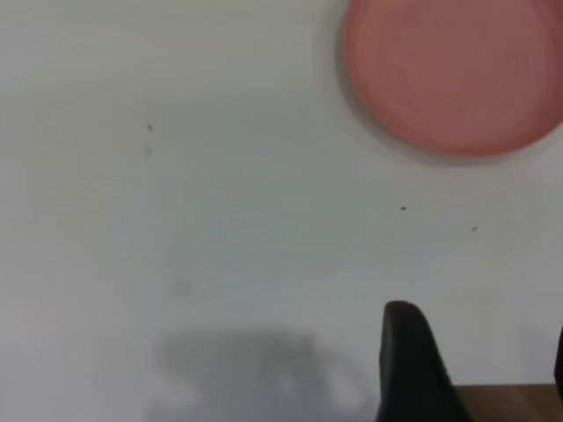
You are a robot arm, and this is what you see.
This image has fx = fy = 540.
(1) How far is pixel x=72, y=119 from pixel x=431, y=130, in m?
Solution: 0.294 m
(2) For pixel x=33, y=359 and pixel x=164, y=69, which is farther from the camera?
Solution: Pixel x=164, y=69
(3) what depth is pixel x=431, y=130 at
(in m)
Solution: 0.444 m
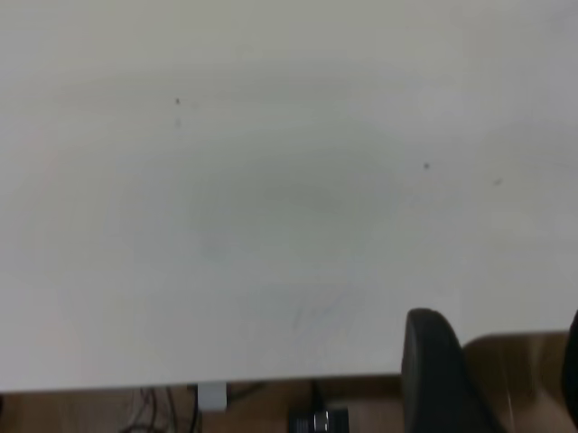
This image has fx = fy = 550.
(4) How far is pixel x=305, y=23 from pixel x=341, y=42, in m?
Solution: 0.038 m
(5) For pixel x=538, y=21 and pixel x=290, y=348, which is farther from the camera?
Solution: Pixel x=538, y=21
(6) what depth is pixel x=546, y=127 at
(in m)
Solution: 0.459 m
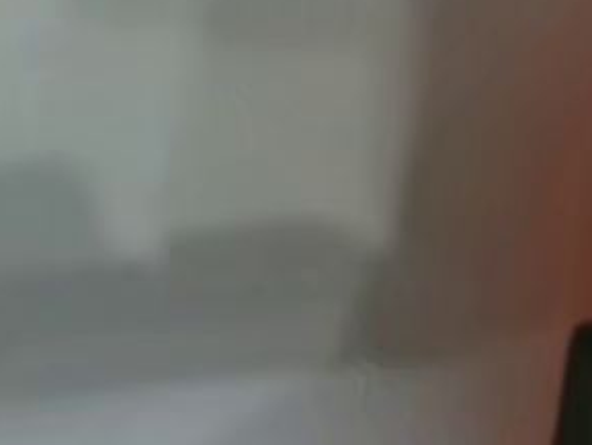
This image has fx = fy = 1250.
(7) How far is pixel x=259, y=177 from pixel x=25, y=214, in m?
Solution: 0.025 m
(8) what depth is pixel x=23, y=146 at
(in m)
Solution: 0.117 m
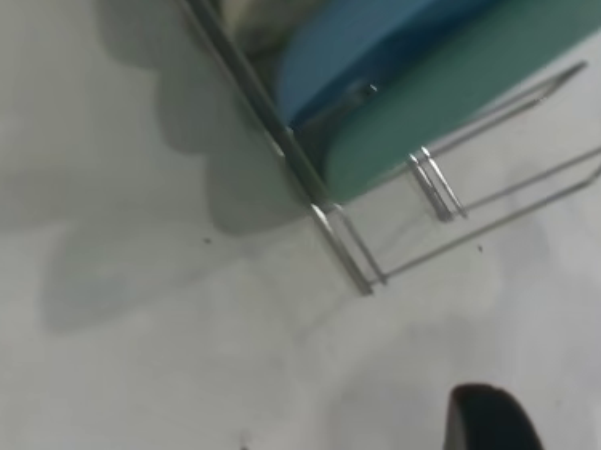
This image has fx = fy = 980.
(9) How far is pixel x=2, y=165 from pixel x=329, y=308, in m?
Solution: 0.150 m
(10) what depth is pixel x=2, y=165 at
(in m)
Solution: 0.312 m
